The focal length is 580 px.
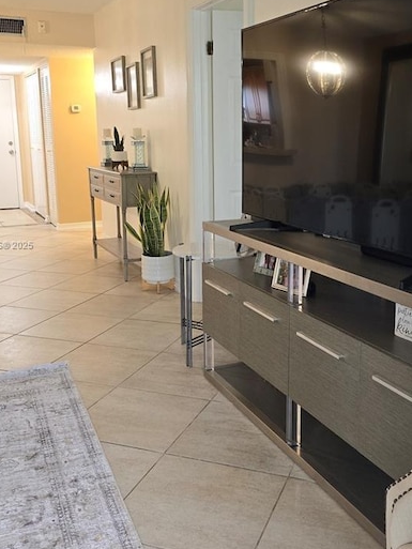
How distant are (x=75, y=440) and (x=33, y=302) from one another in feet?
6.76

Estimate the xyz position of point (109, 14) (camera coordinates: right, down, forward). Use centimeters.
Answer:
(-90, -242, 532)

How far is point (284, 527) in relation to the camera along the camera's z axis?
70.4 inches

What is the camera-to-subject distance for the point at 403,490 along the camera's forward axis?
3.87 feet

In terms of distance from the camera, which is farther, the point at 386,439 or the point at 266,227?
the point at 266,227

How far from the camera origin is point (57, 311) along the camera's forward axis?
155 inches

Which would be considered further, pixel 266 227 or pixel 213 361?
pixel 213 361

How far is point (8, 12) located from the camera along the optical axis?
5.43 metres

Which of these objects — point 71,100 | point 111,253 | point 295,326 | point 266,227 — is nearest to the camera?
point 295,326

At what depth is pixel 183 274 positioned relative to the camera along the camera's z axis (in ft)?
10.0

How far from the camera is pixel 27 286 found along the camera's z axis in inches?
182

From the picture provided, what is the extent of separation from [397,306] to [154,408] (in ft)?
4.18

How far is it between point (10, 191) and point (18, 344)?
654 centimetres

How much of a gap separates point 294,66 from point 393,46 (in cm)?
56

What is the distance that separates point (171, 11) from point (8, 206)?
6.21 meters

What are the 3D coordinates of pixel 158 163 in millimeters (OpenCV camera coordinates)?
(-370, -881, 4553)

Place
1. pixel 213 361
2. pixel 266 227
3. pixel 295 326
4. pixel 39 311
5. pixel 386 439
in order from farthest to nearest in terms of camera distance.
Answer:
pixel 39 311 → pixel 213 361 → pixel 266 227 → pixel 295 326 → pixel 386 439

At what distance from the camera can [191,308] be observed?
2.96m

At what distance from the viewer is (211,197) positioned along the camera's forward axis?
12.9 feet

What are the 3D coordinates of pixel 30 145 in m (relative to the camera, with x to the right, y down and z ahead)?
(-2.55, -1.89, 8.47)

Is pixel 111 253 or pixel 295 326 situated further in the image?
pixel 111 253

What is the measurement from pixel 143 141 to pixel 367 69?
3.20 metres

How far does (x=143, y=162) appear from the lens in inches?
188
